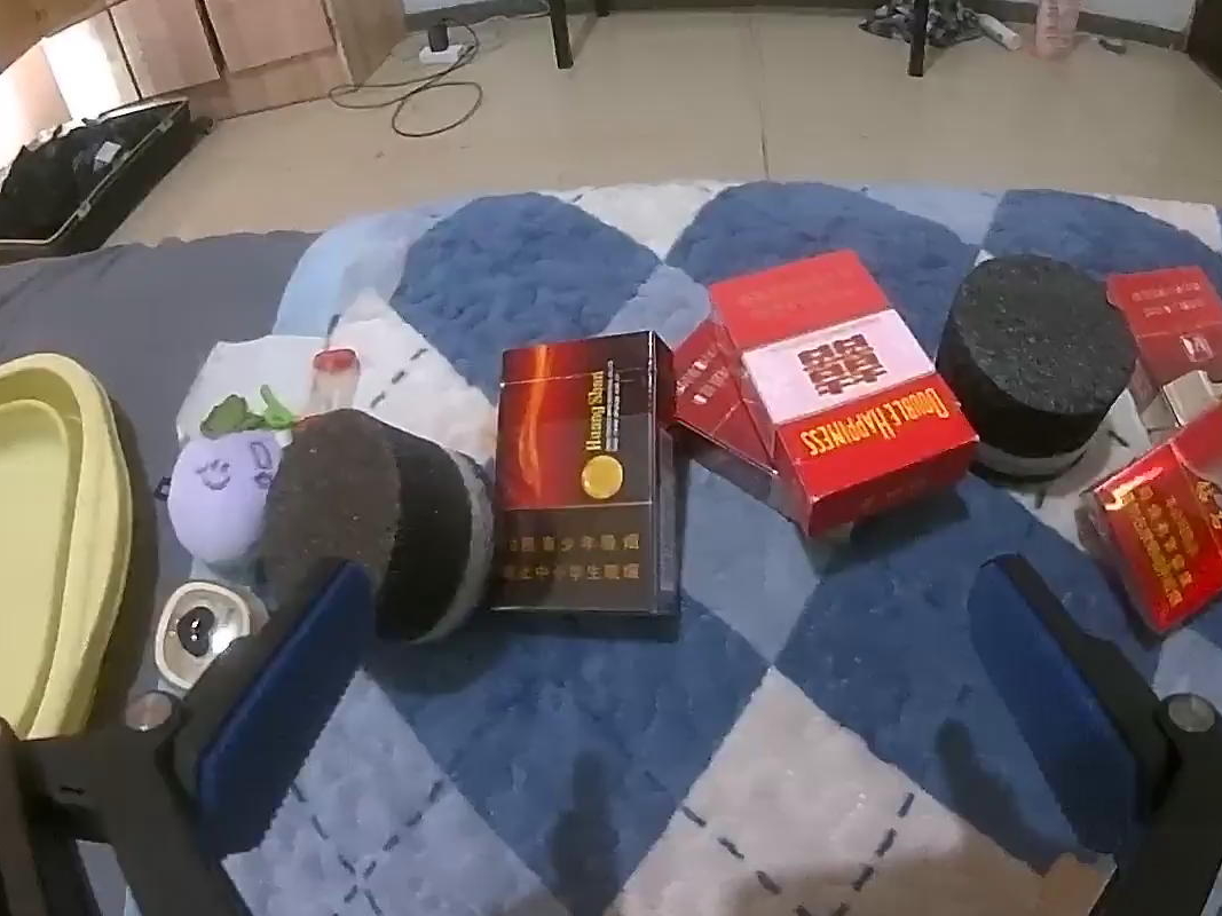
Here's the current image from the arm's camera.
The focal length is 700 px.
Question: What would the dark red box located at (583, 409) measure tip to tip?
Answer: about 9.0 cm

Question: Does a 3.2 cm opening suffice to grasp the dark red box located at (583, 409) across its width?
Answer: no

Question: Depth of the red cigarette pack located at (857, 419) from the viewer?
Answer: about 20.9 cm

